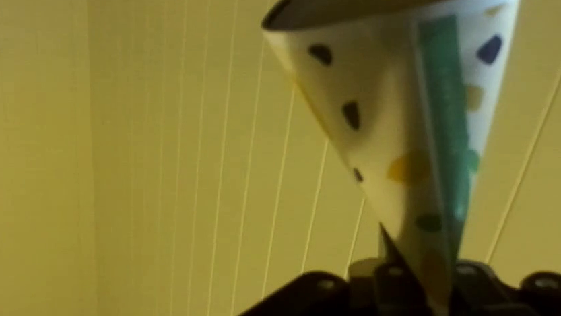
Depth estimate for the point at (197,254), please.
94.5 centimeters
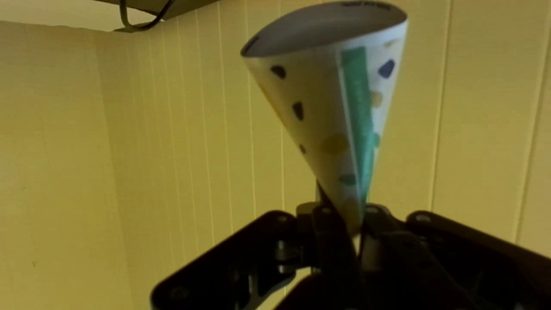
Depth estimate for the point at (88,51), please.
101.1 centimeters
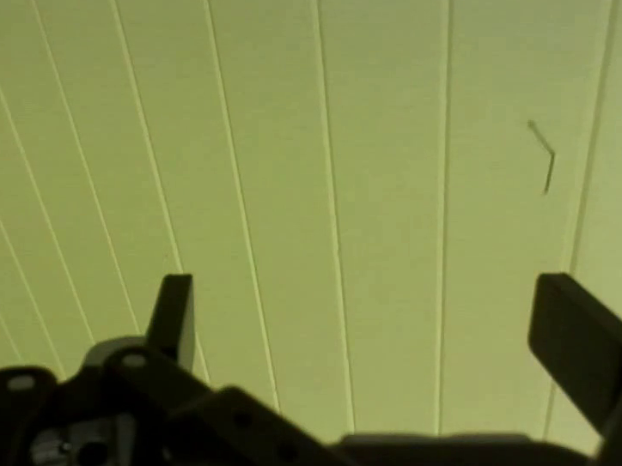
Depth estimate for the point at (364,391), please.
57.7 centimeters
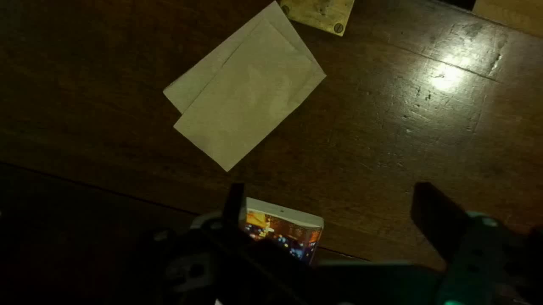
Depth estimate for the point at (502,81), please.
35.7 centimeters
